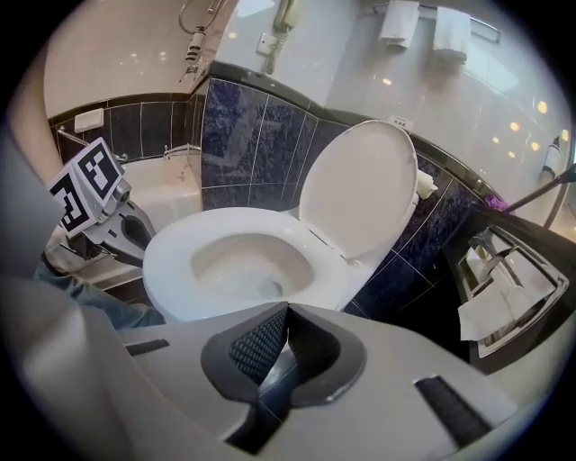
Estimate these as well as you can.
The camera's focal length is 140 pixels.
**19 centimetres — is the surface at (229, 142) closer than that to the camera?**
no

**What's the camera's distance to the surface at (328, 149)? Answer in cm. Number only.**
42.6

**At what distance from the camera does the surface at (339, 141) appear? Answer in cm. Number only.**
39.9

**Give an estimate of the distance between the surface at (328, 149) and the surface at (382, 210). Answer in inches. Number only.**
10.8

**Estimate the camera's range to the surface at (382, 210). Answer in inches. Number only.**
13.7

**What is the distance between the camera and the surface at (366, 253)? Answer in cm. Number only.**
38.4

